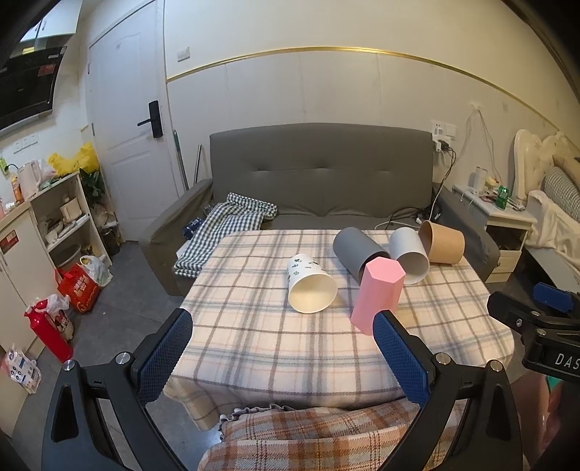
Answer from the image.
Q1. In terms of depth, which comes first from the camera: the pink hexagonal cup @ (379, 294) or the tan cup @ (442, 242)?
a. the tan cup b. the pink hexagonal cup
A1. b. the pink hexagonal cup

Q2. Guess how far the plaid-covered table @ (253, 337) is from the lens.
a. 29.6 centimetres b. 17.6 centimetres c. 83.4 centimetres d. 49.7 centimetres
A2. a. 29.6 centimetres

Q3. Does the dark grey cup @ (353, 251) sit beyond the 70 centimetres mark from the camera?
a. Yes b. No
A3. b. No

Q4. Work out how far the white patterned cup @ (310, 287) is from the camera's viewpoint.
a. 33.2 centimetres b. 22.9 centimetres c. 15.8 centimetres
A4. a. 33.2 centimetres

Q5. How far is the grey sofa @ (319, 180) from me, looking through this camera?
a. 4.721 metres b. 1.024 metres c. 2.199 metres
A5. b. 1.024 metres

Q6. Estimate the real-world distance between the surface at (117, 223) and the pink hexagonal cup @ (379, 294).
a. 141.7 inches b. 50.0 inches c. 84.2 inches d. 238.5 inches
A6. c. 84.2 inches

